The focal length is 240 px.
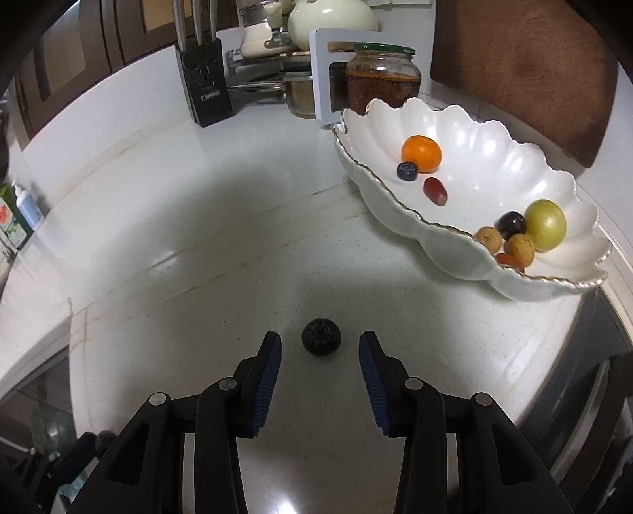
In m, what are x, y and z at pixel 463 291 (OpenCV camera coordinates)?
(0.105, 0.014, 0.156)

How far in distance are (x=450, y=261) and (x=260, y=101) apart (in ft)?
2.071

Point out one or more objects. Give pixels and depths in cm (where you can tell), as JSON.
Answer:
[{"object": "green fruit", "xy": [545, 224]}, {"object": "white scalloped bowl", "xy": [455, 237], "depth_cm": 9.6}, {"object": "wooden board", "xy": [526, 71]}, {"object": "rack", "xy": [266, 60]}, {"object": "red grape", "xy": [435, 191], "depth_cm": 19.6}, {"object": "stove", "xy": [594, 356]}]

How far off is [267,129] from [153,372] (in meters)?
0.390

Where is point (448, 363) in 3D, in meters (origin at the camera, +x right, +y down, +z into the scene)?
(0.079, 0.056, 0.127)

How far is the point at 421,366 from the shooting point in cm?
12.8

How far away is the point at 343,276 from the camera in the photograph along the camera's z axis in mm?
170

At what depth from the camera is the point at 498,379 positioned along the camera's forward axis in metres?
0.115

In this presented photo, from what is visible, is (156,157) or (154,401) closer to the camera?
(154,401)

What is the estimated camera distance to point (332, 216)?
208 mm

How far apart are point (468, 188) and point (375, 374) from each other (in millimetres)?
234

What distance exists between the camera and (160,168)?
32.3 cm

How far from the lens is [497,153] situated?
225 millimetres

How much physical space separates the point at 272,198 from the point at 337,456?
0.220 metres

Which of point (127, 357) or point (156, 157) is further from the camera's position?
point (156, 157)

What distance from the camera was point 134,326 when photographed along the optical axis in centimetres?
15.2

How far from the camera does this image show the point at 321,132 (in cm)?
33.3
